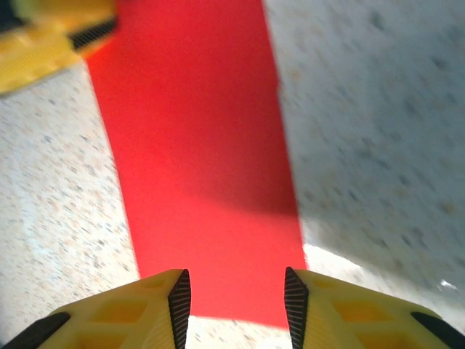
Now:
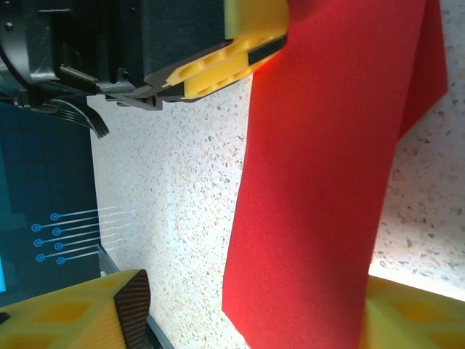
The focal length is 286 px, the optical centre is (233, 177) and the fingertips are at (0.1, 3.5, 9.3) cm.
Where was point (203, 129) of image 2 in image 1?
[38, 127]
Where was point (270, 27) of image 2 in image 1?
[85, 5]
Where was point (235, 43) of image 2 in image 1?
[36, 24]
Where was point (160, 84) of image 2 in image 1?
out of view
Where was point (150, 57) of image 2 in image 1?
out of view
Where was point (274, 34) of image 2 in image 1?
[95, 14]
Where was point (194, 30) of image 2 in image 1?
out of view
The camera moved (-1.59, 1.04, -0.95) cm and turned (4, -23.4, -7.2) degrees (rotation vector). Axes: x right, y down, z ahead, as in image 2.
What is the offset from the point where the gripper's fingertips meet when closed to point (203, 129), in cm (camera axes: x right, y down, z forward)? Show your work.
Same point in image 1: (38, 127)
Lens distortion: small, but the shift is too small to rely on once the turn is undone
Estimated depth ~ 23.2 cm
Right of the camera = (x - centre x) * depth / focal length = (203 - 233) * 23.2 / 286 = -2.4 cm
Down from the camera = (y - centre y) * depth / focal length = (129 - 177) * 23.2 / 286 = -3.9 cm
From the fingertips = (right, down, depth) - fingertips = (-2.4, -3.9, 23.2) - (0.1, 3.5, 9.3) = (-2.5, -7.4, 13.9) cm
Between the fingers? no
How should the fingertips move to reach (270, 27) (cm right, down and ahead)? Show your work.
Same point in image 1: (85, 5)
Lens distortion: small
Corrected for the turn = (85, 5) rotated by (-4, 23.4, 7.2) degrees = (234, 38)
Shift in x = 234 - 270 = -36 px
Pixels from centre = 234 - 233 = 1 px
Depth = (focal length * move right - pixels from centre * move ahead) / shift = (286 * (-1.59) - 1 * (-0.95)) / (-36) = (-454.74 - (-0.95)) / (-36) = -453.79 / (-36) = 12.6 cm
Right of the camera = (x - centre x) * depth / focal length = (270 - 233) * 12.6 / 286 = 1.6 cm
Down from the camera = (y - centre y) * depth / focal length = (27 - 177) * 12.6 / 286 = -6.6 cm
From the fingertips = (right, down, depth) - fingertips = (1.6, -6.6, 12.6) - (0.1, 3.5, 9.3) = (1.5, -10.1, 3.3) cm
Between the fingers? no
